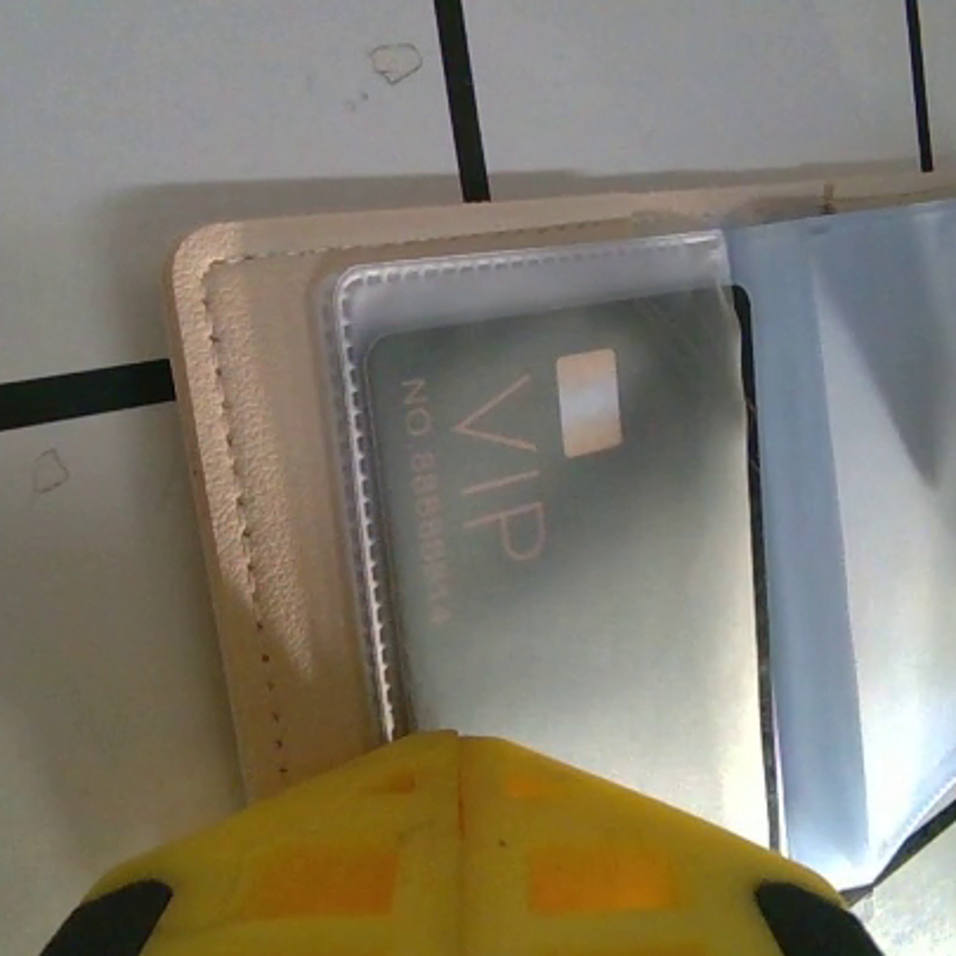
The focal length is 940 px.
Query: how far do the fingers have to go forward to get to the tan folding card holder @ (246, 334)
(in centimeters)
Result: Approx. 1 cm.
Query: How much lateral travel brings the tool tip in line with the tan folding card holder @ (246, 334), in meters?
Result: Approximately 0.02 m to the left.
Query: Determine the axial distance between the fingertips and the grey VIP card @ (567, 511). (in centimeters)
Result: 2 cm in the pointing direction.
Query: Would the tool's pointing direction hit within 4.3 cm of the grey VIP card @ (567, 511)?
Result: yep
